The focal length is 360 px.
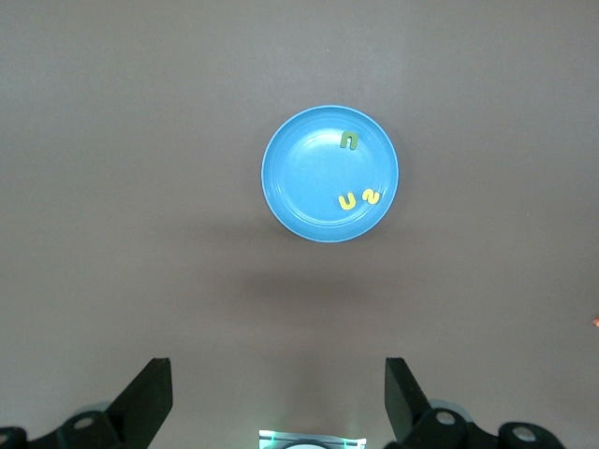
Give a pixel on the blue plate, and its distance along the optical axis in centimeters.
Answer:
(299, 179), 54.1 centimeters

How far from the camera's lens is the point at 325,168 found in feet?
1.764

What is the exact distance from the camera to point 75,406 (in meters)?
0.664

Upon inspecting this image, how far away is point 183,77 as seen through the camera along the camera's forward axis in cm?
52.0

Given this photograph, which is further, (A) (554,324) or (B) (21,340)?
(B) (21,340)

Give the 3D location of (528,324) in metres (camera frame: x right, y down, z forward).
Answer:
(0.372, 0.157, 0.592)

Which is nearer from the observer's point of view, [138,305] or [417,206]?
[417,206]

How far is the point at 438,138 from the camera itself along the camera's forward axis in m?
0.527

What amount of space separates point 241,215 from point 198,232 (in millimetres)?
74

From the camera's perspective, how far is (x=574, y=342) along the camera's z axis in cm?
59.8

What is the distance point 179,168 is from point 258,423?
47.3cm

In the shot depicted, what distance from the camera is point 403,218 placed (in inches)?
21.91

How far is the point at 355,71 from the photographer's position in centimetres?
51.0

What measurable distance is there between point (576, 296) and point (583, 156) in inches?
8.79

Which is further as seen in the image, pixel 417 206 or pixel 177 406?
pixel 177 406

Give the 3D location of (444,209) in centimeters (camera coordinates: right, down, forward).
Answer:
(21.6, -3.0, 55.1)

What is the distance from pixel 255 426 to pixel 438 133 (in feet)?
1.942

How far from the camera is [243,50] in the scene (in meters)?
0.509
